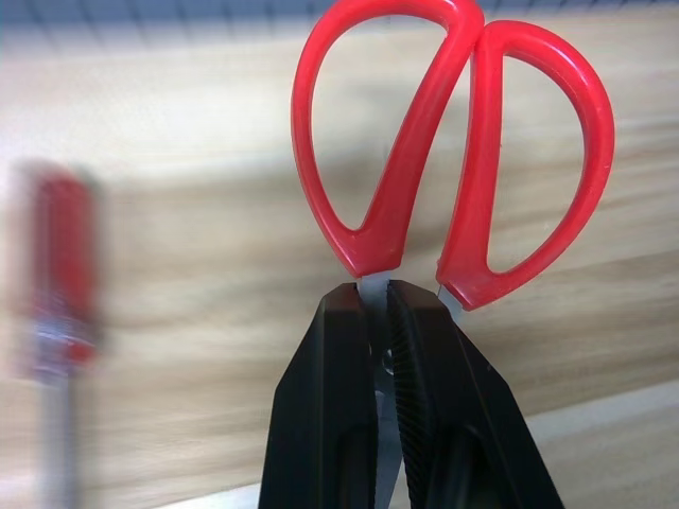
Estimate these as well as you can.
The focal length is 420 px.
Measured from the camera, pixel column 150, row 432 is 14.1 centimetres away.
The distance between the lens and pixel column 193, row 467 is 13.9 centimetres.
The depth of pixel column 418, row 134 is 9.1 centimetres.
The z-distance from the camera to pixel column 462, row 256 is 9.4 centimetres.
The distance from the camera to pixel column 502, row 27 is 9.4 centimetres.
